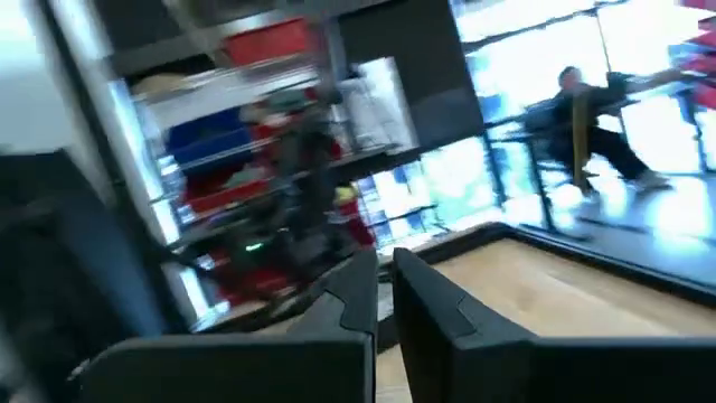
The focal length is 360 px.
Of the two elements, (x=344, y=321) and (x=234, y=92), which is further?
(x=234, y=92)

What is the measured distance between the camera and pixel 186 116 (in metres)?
1.802

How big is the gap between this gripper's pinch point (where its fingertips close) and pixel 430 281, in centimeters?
2.9

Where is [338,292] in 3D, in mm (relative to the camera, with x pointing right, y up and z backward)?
(-4, -19, -75)

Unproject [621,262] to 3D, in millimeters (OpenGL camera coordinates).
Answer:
(359, -81, -490)

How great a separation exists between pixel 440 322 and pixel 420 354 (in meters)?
0.012

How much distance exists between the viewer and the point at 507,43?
2811 mm

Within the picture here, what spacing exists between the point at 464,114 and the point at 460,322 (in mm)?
2849

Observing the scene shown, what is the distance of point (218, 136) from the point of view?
1.795m

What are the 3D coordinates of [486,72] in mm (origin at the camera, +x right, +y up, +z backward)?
(997, 1015, -2812)

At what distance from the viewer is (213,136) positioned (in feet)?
5.885

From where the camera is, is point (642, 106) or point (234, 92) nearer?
point (234, 92)

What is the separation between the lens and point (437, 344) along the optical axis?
0.060 meters

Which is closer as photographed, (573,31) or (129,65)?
(129,65)

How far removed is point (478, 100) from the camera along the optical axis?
272.8cm

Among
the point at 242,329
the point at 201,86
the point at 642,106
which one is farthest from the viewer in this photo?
the point at 642,106

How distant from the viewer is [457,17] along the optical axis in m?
2.782

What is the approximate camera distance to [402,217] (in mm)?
2967

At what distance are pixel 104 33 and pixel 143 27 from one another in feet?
0.634

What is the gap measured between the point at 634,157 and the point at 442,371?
2999mm

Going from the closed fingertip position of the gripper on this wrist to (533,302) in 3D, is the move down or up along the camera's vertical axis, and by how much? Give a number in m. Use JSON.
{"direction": "down", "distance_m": 0.116}

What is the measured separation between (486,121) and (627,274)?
8.237 feet

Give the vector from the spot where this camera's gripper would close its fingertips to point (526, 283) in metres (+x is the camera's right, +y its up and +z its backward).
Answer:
(0.243, -0.103, -0.436)

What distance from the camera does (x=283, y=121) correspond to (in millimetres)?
720

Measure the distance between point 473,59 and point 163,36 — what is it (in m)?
2.125

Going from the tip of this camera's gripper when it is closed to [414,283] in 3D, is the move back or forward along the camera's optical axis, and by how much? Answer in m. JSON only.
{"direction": "back", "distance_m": 0.030}

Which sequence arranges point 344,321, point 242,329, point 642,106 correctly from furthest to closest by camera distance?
point 642,106
point 242,329
point 344,321
